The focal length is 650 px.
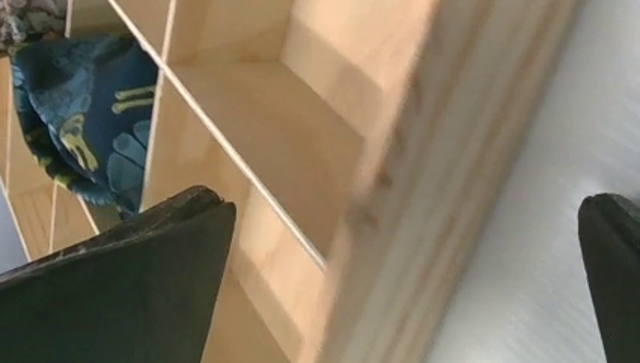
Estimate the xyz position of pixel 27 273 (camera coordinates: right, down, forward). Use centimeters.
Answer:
(-3.9, 1.2, 9.6)

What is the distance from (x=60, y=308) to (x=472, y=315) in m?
0.122

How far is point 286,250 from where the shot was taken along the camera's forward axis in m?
0.238

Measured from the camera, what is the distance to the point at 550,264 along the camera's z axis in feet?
0.512

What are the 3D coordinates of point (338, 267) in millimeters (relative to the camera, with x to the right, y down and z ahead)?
(4, 18, 142)

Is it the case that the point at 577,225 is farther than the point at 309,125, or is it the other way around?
the point at 309,125

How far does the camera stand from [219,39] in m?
0.208

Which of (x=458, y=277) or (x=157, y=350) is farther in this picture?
(x=458, y=277)

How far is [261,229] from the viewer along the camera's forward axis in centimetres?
24.9

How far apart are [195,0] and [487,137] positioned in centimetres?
10.2

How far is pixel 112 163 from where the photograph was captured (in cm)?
26.0

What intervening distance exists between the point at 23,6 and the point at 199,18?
0.505ft

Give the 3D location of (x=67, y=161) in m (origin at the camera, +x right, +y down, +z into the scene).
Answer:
(-0.099, -0.009, 0.275)

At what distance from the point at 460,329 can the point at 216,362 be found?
90 mm

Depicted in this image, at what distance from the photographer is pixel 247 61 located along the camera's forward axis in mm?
218

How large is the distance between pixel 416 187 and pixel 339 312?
1.31 inches

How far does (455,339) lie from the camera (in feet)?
0.621

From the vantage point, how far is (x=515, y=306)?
0.168 meters

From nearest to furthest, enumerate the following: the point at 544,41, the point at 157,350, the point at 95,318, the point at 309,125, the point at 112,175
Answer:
the point at 95,318 → the point at 157,350 → the point at 544,41 → the point at 309,125 → the point at 112,175

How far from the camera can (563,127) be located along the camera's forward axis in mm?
145

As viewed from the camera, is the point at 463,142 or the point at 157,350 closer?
the point at 157,350

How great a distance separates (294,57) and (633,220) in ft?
0.434

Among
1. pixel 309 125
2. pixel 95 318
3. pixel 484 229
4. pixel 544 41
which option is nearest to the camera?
pixel 95 318
